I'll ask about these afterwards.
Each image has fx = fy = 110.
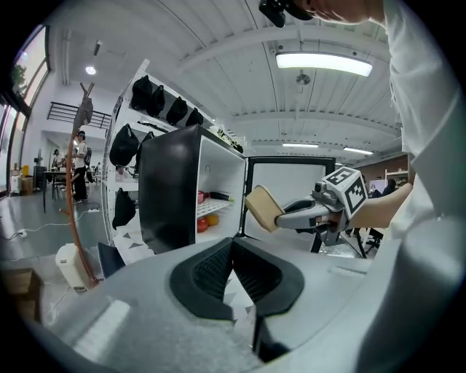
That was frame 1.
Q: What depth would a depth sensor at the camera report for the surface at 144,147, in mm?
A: 376 millimetres.
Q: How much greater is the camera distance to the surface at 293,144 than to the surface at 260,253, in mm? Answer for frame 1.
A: 3507 millimetres.
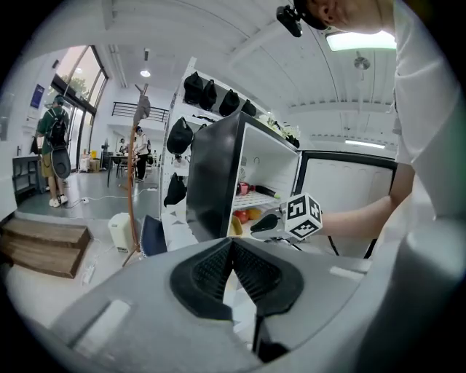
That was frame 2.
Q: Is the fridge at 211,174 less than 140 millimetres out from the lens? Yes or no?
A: No.
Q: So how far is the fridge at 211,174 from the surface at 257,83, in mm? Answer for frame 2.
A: 2515 millimetres.
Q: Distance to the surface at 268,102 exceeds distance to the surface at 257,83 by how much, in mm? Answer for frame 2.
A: 372 millimetres.
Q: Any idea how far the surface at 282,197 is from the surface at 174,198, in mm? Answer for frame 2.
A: 728 millimetres.
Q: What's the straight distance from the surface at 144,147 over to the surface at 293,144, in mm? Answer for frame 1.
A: 4305 millimetres.
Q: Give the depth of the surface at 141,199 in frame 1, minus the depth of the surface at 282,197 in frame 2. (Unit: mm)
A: -157 millimetres.
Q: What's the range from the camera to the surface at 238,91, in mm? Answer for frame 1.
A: 1876 millimetres.
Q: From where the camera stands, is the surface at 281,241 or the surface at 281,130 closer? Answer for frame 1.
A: The surface at 281,241.
